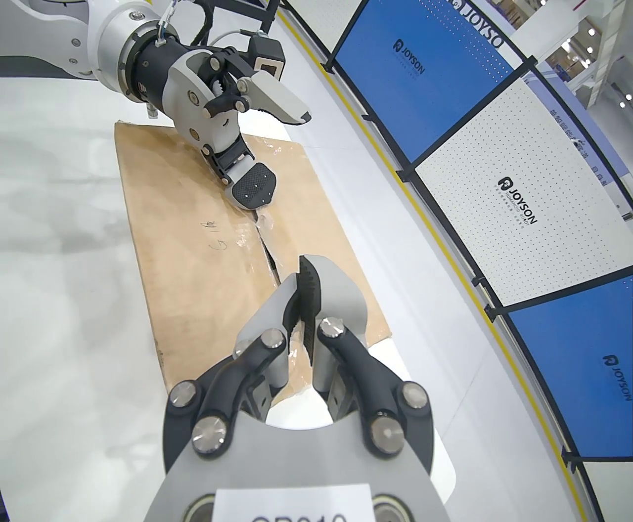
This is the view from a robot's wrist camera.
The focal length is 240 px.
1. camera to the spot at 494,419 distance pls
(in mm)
Approx. 1511 mm.
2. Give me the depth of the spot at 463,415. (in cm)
Approx. 137.8 cm.
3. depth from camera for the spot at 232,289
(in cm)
Approx. 21.9 cm.
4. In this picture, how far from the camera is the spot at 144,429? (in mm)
Approx. 269 mm.
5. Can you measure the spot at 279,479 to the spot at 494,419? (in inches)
Approx. 85.6 in.
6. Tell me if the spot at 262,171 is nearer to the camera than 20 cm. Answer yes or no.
No.
